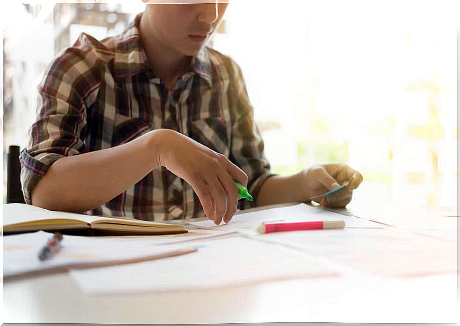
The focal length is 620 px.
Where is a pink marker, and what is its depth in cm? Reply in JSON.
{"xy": [300, 226], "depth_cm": 87.2}
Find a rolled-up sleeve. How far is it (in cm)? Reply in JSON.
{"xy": [55, 120], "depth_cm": 103.6}
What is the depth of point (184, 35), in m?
1.129
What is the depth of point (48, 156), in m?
0.971
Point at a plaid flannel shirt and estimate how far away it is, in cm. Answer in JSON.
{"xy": [136, 108], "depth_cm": 124.0}
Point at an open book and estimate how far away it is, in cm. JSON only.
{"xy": [77, 222], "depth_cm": 77.7}
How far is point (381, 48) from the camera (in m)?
1.443
